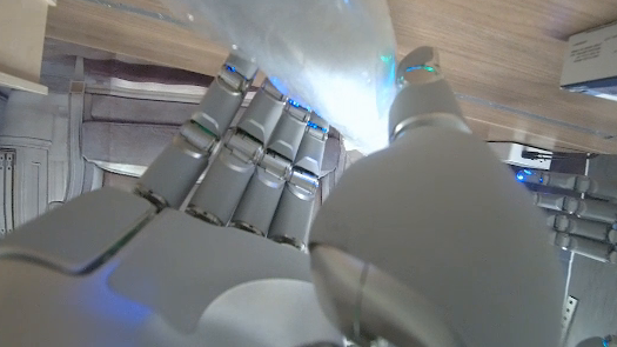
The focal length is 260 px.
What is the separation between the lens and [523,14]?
20.0cm

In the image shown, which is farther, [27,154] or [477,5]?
[27,154]

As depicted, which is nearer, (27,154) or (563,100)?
(563,100)

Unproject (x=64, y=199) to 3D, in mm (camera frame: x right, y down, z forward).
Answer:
(-510, 49, 500)

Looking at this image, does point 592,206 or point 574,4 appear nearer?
point 574,4

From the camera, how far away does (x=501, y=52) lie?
0.855 feet

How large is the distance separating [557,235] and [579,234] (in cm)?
1.9

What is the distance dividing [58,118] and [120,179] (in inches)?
6.23

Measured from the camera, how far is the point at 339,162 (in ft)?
2.23

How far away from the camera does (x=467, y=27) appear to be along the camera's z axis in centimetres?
22.7

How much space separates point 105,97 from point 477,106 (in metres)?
0.71

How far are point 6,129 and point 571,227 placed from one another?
0.91 metres

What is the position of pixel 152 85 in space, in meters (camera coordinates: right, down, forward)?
(-0.349, -0.181, 0.546)

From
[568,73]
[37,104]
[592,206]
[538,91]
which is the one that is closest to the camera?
[568,73]

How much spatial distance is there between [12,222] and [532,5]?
82.8 cm

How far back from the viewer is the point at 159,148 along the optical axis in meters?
0.57

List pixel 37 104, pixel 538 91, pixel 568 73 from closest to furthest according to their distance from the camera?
pixel 568 73
pixel 538 91
pixel 37 104

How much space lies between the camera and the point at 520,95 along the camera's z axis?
37.0 centimetres

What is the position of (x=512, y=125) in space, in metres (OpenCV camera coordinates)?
(0.388, -0.087, 0.536)

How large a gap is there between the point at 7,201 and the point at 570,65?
849 millimetres

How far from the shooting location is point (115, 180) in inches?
21.50

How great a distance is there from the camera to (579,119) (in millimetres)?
433

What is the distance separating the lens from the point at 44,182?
48.6 cm
